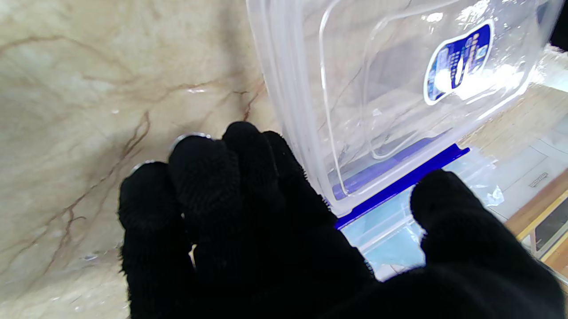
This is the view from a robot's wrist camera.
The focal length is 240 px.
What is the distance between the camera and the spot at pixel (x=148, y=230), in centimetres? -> 8.2 cm
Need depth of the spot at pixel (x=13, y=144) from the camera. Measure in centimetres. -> 8.8 cm
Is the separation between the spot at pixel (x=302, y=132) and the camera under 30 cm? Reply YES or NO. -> YES
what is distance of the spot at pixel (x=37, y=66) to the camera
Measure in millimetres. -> 78 mm
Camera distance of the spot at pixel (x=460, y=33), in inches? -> 7.0 in
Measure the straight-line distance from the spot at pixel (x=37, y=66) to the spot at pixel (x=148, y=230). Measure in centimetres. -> 6.5 cm
